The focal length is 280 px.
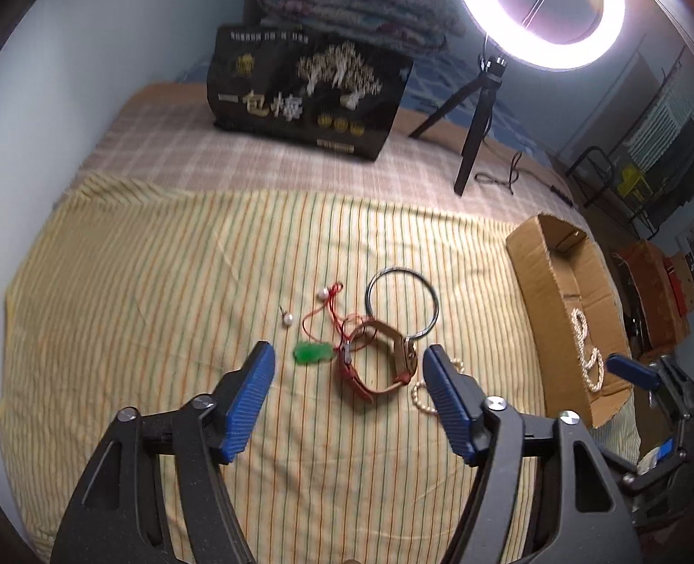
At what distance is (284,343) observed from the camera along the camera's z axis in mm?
206

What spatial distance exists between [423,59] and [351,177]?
91.7 cm

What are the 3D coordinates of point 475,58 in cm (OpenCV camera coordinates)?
(74.4, -127.7, 107.0)

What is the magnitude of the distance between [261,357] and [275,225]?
0.568 feet

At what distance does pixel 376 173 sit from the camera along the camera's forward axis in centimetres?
32.6

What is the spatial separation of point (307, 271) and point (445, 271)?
0.14 m

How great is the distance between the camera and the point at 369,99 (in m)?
0.26

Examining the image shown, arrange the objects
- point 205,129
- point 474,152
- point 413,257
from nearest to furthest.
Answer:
point 413,257
point 205,129
point 474,152

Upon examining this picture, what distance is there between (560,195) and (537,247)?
0.38m

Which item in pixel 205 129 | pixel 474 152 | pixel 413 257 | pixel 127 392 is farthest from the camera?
pixel 474 152

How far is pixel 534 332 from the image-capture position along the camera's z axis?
0.866 feet

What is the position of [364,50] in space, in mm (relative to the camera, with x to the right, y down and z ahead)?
(19, -252, 223)

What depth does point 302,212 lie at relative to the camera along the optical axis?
0.870 ft

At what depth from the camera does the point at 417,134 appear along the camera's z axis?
387 mm

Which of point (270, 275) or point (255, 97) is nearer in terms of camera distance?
point (270, 275)

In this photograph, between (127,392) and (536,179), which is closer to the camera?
(127,392)

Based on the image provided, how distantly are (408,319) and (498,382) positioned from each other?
116mm

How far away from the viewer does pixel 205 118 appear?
30.5 centimetres

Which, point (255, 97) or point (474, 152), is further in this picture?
point (474, 152)

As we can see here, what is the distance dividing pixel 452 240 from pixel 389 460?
0.777ft

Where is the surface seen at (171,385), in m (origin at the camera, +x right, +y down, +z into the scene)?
(-0.130, 0.078, 0.166)

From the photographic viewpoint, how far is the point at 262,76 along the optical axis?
24.5cm

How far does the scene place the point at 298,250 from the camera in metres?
0.24
